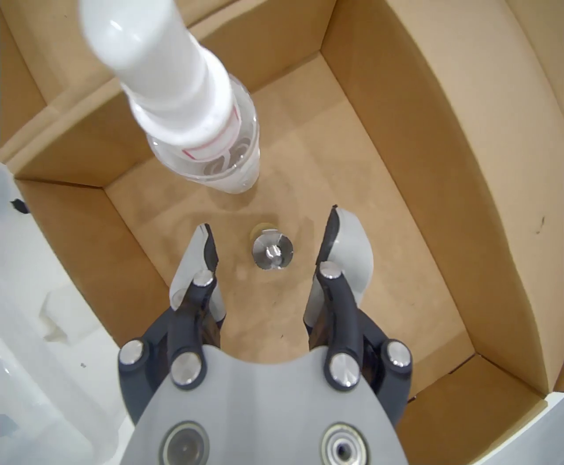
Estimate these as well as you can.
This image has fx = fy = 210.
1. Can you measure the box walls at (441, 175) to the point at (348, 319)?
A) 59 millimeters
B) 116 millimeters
B) 116 millimeters
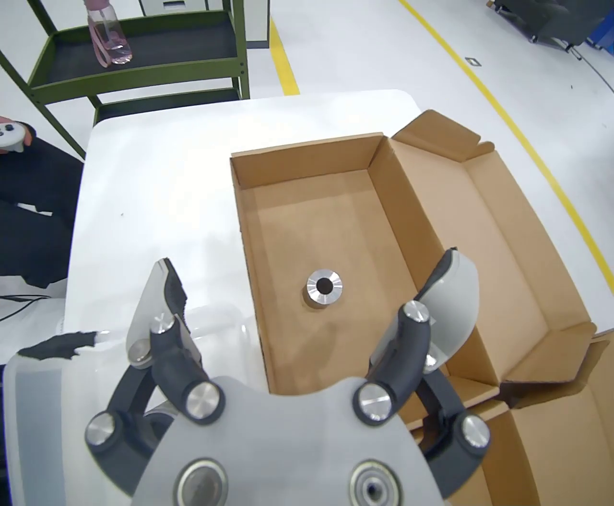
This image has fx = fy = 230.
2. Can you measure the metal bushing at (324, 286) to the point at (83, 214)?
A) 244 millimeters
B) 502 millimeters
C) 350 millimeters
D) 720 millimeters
C) 350 millimeters
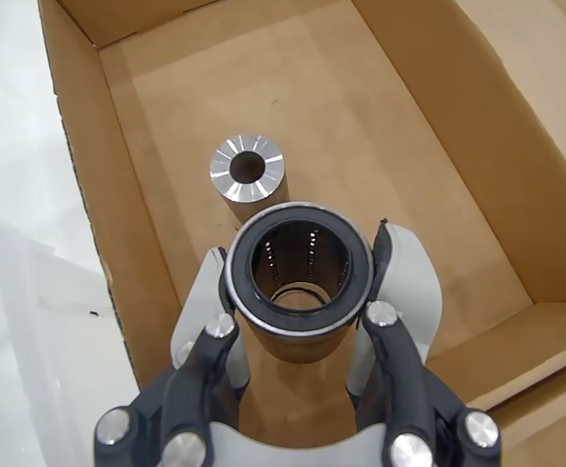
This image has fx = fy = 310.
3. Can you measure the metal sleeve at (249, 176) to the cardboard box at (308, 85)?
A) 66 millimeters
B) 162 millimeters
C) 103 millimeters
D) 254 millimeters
C) 103 millimeters
